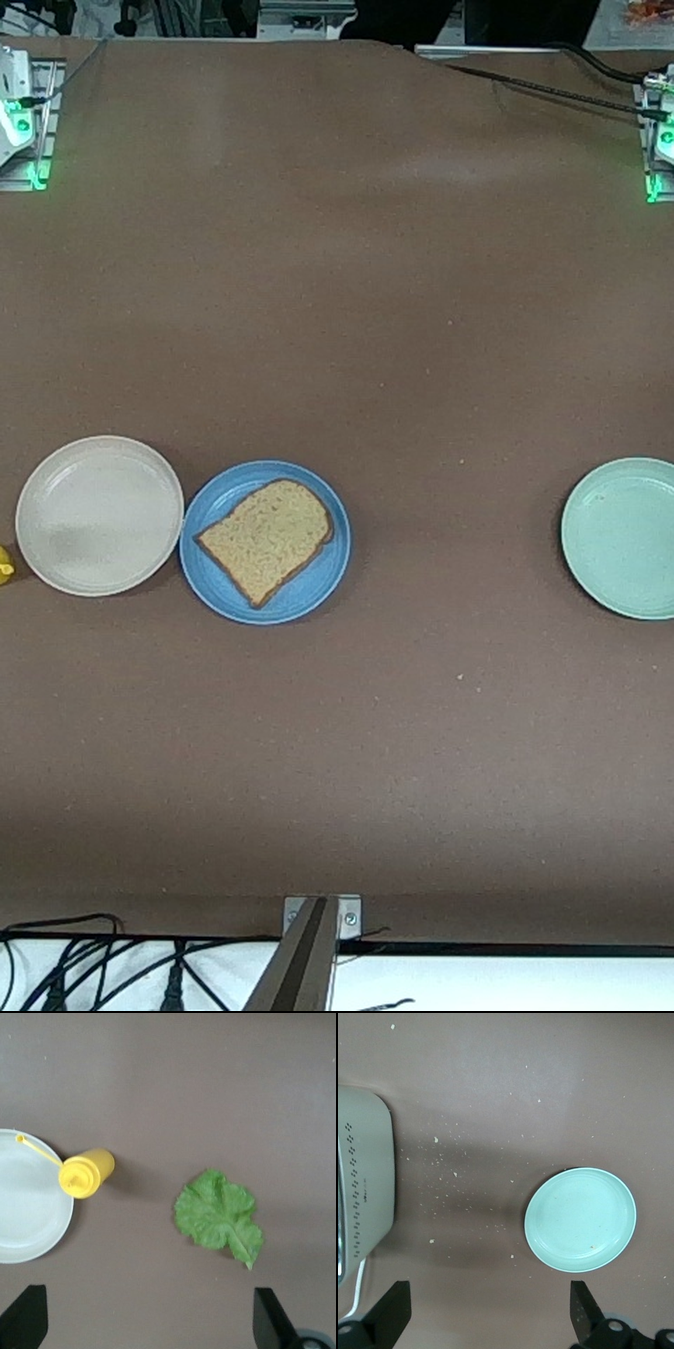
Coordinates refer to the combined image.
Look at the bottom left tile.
In this picture, how far from the camera is the spot at (x=243, y=1099)? (Unit: m)
Answer:
Around 0.528 m
Tell me how far into the scene the lettuce seen at (x=218, y=1215) sits, measured from the camera. (Unit: m)
Answer:
Around 0.544 m
0.3 m — is the spot at (x=183, y=1051) closer than that to the camera?
Answer:
No
Depth of the spot at (x=281, y=1086) from the viewer? (Unit: m)
Answer:
Around 0.526 m
dist the lettuce seen at (x=218, y=1215) to the spot at (x=149, y=1230)? (Unit: m)
Answer:
Around 0.111 m
I want to know how far the spot at (x=69, y=1292) is from the spot at (x=210, y=1056). (Unit: m)
Answer:
Around 0.429 m
